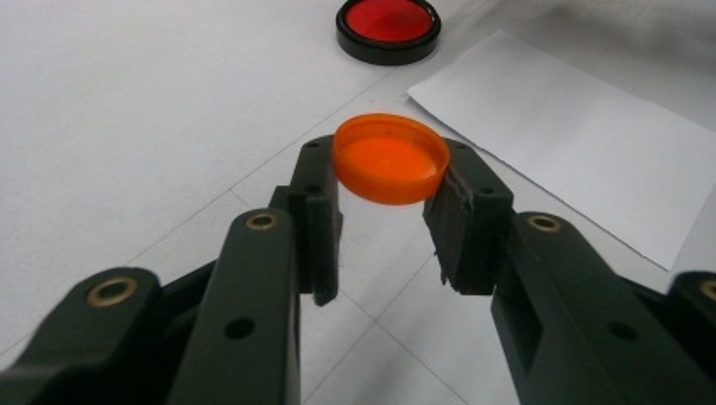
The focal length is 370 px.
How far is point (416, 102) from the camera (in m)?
0.213
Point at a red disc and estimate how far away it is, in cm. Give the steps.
Location: (385, 21)
Edges: (347, 21), (431, 21)
Span in pixels = 431 − 347 = 84 px
Real span ≈ 5.5 cm
Distance = focal length × real span ÷ span in pixels = 370 × 5.5 ÷ 84 = 24.2 cm
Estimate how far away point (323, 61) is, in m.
0.233
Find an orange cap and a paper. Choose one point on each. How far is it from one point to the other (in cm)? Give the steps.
Orange cap: at (390, 154), depth ≈ 10.4 cm
Paper: at (605, 147), depth ≈ 19.6 cm
Difference across the image ≈ 12.5 cm
Depth difference = 19.6 − 10.4 = 9.2 cm
Straight-line distance = √(difference across the image² + depth difference²) = √(12.5² + 9.2²) = 15.5 cm
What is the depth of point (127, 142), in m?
0.190
